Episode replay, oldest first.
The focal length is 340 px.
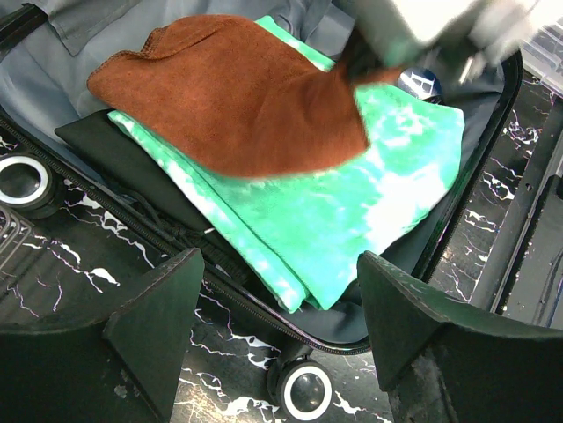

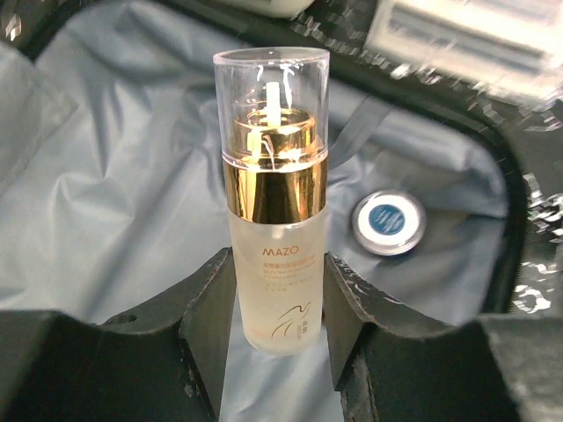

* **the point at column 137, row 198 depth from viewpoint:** 13.6 inches
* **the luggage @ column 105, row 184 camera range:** 13.5 inches
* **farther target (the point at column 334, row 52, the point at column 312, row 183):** The point at column 334, row 52
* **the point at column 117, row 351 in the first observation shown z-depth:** 3.0 inches
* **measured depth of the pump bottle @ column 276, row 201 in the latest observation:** 4.0 inches
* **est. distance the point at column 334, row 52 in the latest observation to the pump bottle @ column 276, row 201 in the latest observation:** 8.5 inches
